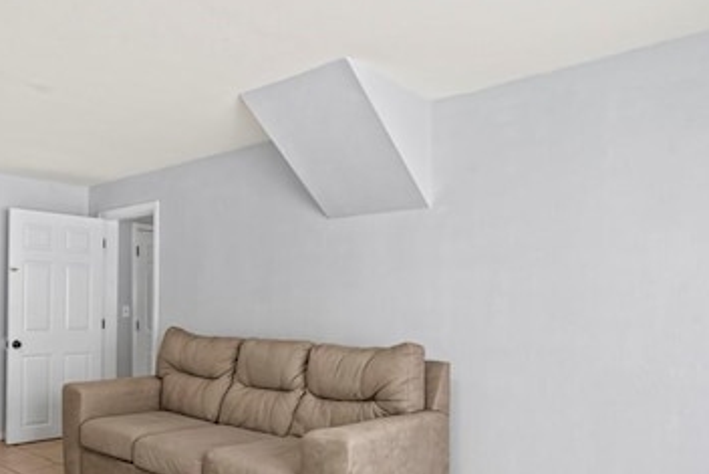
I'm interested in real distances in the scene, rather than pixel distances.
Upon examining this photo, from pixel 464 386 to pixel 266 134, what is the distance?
73.1 inches

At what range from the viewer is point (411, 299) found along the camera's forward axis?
11.0 ft

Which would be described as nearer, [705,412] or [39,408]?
[705,412]

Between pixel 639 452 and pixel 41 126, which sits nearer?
pixel 639 452

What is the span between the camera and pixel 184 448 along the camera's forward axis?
275 centimetres

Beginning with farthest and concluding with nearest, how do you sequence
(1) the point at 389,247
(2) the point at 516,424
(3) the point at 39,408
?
(3) the point at 39,408 > (1) the point at 389,247 > (2) the point at 516,424

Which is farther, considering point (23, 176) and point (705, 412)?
point (23, 176)

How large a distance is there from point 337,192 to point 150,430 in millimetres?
1725

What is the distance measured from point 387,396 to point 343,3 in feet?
5.71

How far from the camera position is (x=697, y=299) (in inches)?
102

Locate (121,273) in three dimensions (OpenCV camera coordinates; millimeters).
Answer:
(-2345, 368, 5733)

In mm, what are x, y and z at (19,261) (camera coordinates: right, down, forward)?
(-2773, 198, 4639)

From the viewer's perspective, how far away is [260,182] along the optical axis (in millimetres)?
4168

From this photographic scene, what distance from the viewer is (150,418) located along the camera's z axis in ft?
11.1

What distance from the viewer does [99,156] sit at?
14.6ft

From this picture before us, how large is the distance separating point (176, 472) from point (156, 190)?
2.78m

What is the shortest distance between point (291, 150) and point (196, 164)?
1496 millimetres

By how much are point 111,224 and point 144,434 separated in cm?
283

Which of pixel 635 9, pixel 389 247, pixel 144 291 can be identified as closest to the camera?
pixel 635 9

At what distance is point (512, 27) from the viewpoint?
2.57 m

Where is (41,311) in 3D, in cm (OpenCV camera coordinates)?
(-266, 63, 474)

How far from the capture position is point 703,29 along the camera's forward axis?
2.67 metres

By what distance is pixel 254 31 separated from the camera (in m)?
2.49
